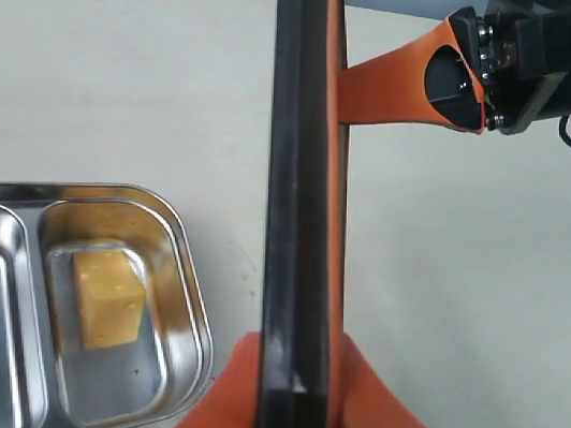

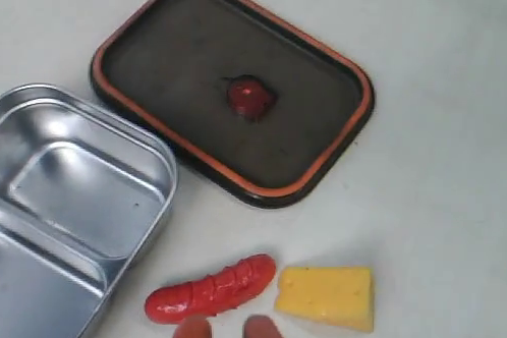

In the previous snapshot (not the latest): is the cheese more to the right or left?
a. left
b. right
a.
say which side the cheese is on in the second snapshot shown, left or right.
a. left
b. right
b.
